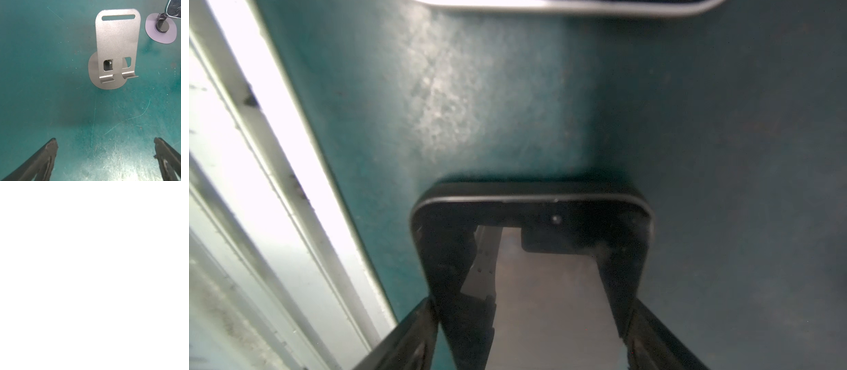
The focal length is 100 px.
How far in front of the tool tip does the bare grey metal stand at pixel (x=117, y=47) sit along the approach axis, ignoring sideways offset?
Roughly 8.4 cm ahead of the tips.
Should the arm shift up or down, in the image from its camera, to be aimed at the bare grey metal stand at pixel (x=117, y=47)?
Looks like up.
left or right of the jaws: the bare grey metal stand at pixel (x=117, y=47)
Right, no doubt.
